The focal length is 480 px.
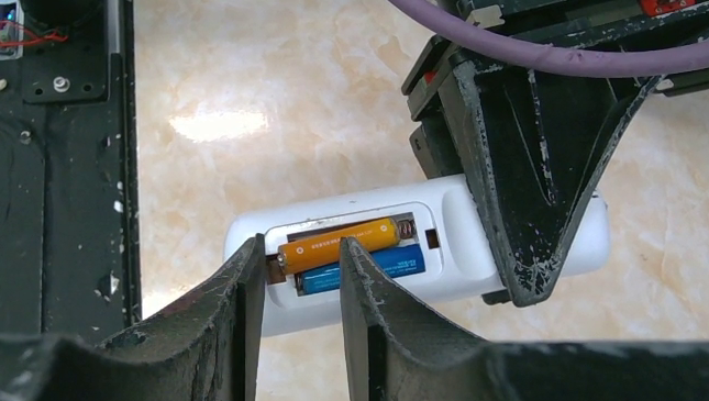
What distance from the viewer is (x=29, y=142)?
1.215 ft

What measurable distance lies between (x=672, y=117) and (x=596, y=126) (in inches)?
16.09

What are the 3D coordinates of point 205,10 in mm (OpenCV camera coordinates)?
(-144, -183, 440)

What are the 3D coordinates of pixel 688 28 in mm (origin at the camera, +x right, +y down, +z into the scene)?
(114, -59, 169)

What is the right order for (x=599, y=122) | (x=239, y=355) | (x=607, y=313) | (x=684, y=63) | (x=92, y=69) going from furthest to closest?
(x=607, y=313) > (x=92, y=69) > (x=599, y=122) > (x=684, y=63) > (x=239, y=355)

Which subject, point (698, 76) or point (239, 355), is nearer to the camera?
point (239, 355)

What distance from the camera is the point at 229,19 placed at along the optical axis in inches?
17.39

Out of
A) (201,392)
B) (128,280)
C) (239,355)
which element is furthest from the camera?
(128,280)

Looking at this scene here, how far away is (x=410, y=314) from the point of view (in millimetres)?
90

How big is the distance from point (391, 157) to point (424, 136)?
0.762ft

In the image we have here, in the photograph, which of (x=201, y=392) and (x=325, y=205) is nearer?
(x=201, y=392)

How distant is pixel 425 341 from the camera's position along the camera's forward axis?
7.7cm

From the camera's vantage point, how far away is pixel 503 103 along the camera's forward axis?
0.536ft

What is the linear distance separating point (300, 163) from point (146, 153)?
0.437 feet

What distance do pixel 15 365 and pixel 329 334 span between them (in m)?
0.364

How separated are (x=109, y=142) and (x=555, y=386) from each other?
42.3 cm

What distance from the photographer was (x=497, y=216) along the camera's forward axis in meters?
0.162

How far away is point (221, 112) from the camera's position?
1.364 feet

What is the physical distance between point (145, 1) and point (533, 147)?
1.347ft

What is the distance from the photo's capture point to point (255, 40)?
44.1 centimetres

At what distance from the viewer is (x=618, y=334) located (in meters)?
0.427

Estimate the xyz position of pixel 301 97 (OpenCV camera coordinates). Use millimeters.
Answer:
(-49, -96, 434)

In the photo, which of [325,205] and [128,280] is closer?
[325,205]
